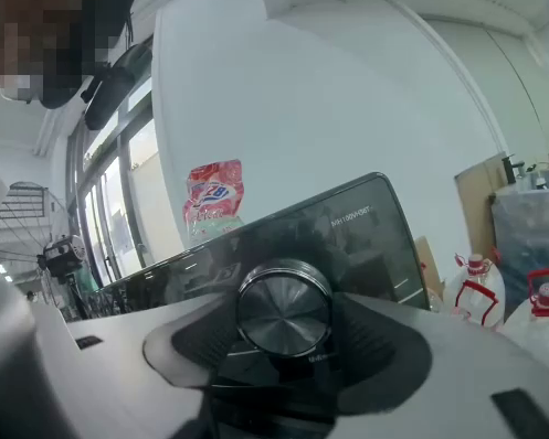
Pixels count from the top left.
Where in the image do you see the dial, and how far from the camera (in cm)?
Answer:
284,308, 9.9 centimetres
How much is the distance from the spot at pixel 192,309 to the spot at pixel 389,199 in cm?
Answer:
14.2 centimetres
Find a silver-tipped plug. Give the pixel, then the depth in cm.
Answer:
not in the image
